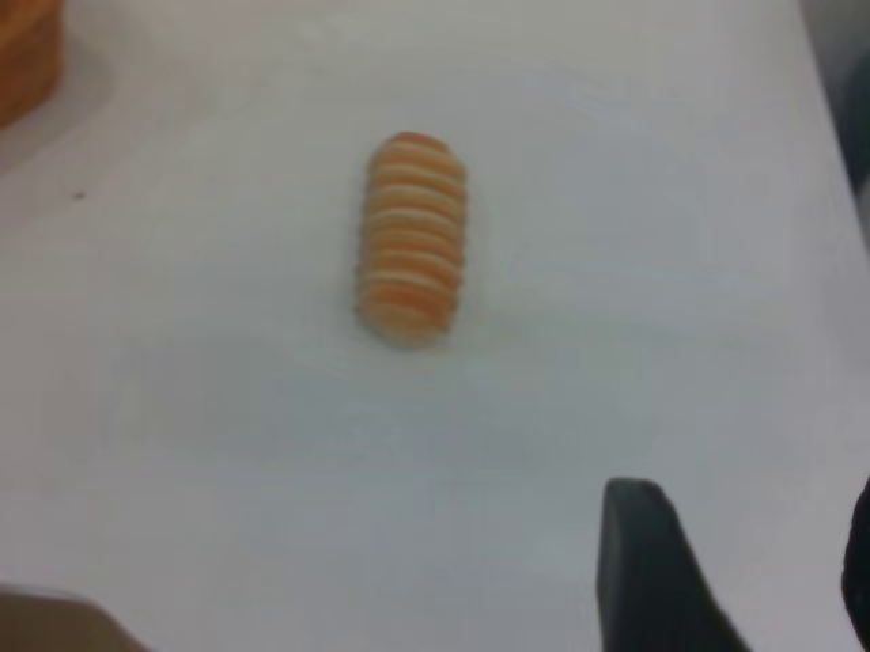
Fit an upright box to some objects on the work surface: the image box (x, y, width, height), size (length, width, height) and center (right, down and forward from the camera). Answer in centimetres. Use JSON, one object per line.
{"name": "orange striped bread roll", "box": [358, 133, 108, 212], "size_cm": [13.6, 5.9, 4.2], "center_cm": [-1.4, -5.2, 49.7]}

